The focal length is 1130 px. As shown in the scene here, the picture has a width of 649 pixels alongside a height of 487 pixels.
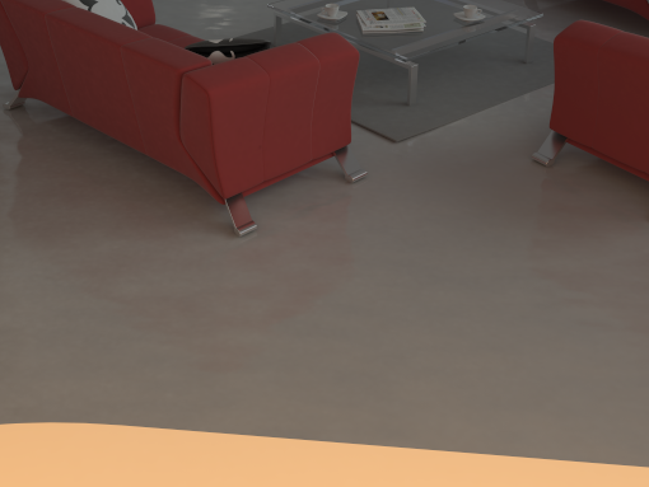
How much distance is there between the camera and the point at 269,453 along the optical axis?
1.13 meters

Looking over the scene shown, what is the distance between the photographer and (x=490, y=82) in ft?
20.9

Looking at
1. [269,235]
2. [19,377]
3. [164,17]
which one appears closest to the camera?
[19,377]

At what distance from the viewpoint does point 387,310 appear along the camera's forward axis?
14.5ft

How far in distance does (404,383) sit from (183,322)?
88 centimetres

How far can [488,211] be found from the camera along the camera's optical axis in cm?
511

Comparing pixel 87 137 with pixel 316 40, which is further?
pixel 87 137

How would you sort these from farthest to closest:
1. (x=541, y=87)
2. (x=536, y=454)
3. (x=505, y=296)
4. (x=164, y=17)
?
1. (x=164, y=17)
2. (x=541, y=87)
3. (x=505, y=296)
4. (x=536, y=454)

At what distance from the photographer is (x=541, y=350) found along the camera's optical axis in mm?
4236

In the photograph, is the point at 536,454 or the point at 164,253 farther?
the point at 164,253

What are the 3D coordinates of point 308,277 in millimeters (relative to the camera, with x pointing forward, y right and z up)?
(4610, -67, -137)

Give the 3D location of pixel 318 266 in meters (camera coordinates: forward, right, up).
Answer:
(4.69, -0.03, -0.09)

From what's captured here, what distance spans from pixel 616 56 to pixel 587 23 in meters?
0.31

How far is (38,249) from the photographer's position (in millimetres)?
4748

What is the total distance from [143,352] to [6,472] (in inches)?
121

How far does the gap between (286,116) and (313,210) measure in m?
0.45

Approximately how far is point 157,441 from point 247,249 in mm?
3658

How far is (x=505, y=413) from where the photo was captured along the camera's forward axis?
3.92 metres

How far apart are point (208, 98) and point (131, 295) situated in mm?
848

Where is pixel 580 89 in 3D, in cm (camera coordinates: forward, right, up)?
(529, 118, 71)

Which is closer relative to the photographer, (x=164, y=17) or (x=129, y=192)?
(x=129, y=192)

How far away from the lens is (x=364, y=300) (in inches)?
176

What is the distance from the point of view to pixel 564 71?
5322mm
